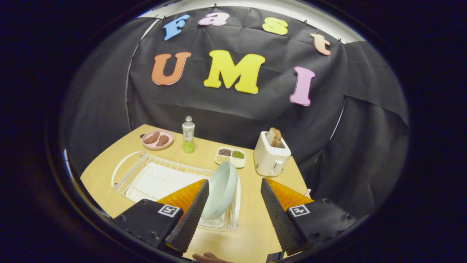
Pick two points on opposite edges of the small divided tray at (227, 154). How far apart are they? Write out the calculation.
Actual size ≈ 16.3 cm
Opposite edges: (216, 153), (245, 159)
Size in pixels = √((245 - 216)² + (159 - 153)²) = 30 px
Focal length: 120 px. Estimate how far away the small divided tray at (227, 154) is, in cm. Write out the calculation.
Depth = focal length · actual size / size in pixels = 120 · 16.3 / 30 = 65.2 cm
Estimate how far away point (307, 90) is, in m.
0.647
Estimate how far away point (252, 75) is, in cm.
63.2
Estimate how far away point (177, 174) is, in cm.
42.6
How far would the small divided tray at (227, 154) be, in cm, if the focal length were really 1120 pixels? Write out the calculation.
Depth = focal length · actual size / size in pixels = 1120 · 16.3 / 30 = 608.5 cm
